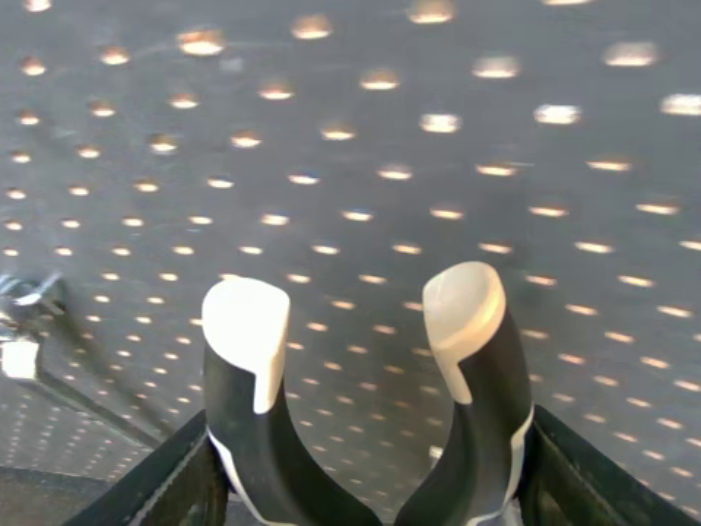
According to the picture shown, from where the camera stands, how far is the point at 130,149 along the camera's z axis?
14.4 cm

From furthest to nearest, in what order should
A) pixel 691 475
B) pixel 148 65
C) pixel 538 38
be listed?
pixel 691 475, pixel 148 65, pixel 538 38

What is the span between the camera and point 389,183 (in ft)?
0.429

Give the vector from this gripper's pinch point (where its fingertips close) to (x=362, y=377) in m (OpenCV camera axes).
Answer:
(0.003, 0.012, 0.102)

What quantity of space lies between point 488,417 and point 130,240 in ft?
0.466

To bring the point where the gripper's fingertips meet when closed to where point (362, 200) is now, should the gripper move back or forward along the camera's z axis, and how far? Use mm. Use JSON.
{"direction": "forward", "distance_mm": 41}

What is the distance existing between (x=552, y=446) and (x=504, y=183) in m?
0.069

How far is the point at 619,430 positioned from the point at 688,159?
0.406 ft

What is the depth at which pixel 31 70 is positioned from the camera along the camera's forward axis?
5.26 inches

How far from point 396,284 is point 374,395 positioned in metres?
0.071

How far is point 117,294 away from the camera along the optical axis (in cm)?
19.6

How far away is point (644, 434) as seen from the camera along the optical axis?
0.185m

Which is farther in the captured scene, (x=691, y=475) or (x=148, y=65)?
(x=691, y=475)

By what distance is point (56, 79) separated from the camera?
0.432ft

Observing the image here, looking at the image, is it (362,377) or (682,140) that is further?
(362,377)

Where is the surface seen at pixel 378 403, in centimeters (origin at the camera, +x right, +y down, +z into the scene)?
(1.3, 6.3, 21.1)

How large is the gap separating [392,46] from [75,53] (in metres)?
0.083

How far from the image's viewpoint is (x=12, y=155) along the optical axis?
0.158m

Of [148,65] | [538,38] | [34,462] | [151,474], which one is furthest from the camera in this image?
[34,462]

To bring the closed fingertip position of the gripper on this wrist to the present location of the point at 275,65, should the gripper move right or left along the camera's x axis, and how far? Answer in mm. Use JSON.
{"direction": "left", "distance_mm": 21}

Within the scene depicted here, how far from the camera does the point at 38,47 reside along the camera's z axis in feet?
0.416

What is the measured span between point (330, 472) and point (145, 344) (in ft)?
0.434

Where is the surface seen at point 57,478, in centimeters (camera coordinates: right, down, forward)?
(-23.7, 17.5, 38.6)

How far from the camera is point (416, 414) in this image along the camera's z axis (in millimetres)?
210

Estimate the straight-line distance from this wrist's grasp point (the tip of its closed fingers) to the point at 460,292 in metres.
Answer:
0.040

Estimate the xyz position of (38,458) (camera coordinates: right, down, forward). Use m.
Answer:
(-0.241, 0.151, 0.368)

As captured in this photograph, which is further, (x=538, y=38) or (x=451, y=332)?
(x=538, y=38)
